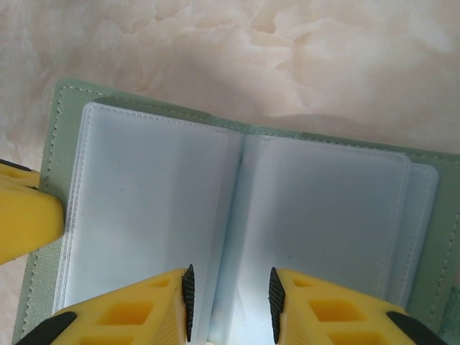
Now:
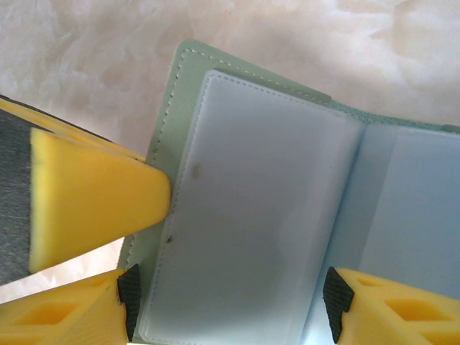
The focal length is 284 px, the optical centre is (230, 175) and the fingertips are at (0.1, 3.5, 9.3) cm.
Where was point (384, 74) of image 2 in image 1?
[287, 100]
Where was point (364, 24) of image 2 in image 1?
[271, 56]
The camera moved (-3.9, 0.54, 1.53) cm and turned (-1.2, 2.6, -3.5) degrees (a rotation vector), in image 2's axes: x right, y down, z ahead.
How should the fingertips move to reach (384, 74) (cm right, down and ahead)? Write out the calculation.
Same point in image 1: (287, 100)
Lens distortion: small
Corrected for the turn = (287, 100) rotated by (1.2, -2.6, 3.5) degrees = (279, 97)
Parallax in x = 279 - 384 = -105 px
Pixels from centre = 279 - 230 = 49 px
Depth = (focal length × move right - pixels from centre × move ahead) / parallax = (284 × (-3.9) - 49 × 1.53) / (-105) = (-1107.6 - 74.97) / (-105) = -1182.57 / (-105) = 11.3 cm
Right of the camera = (x - centre x) × depth / focal length = (384 - 230) × 11.3 / 284 = 6.1 cm
Down from the camera = (y - centre y) × depth / focal length = (74 - 175) × 11.3 / 284 = -4.0 cm
Offset = (right, down, depth) - fingertips = (6.1, -4.0, 11.3) - (0.1, 3.5, 9.3) = (6.0, -7.5, 2.0) cm
Between the fingers? no
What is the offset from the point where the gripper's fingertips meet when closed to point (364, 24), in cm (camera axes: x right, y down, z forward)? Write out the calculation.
Same point in image 1: (271, 56)
Lens distortion: small
Corrected for the turn = (271, 56) rotated by (1.2, -2.6, 3.5) degrees = (266, 52)
Parallax in x = 266 - 364 = -98 px
Pixels from centre = 266 - 230 = 36 px
Depth = (focal length × move right - pixels from centre × move ahead) / parallax = (284 × (-3.9) - 36 × 1.53) / (-98) = (-1107.6 - 55.08) / (-98) = -1162.68 / (-98) = 11.9 cm
Right of the camera = (x - centre x) × depth / focal length = (364 - 230) × 11.9 / 284 = 5.6 cm
Down from the camera = (y - centre y) × depth / focal length = (24 - 175) × 11.9 / 284 = -6.3 cm
Offset = (right, down, depth) - fingertips = (5.6, -6.3, 11.9) - (0.1, 3.5, 9.3) = (5.5, -9.8, 2.6) cm
Between the fingers? no
